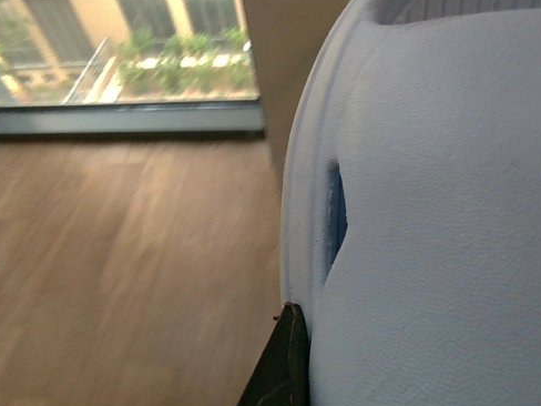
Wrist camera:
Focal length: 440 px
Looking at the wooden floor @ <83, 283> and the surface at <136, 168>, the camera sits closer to the wooden floor @ <83, 283>.
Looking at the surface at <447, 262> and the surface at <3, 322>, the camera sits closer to the surface at <447, 262>.
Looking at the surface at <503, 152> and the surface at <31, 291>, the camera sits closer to the surface at <503, 152>.
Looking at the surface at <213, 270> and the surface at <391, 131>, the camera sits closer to the surface at <391, 131>.
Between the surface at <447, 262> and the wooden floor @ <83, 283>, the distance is 86cm.
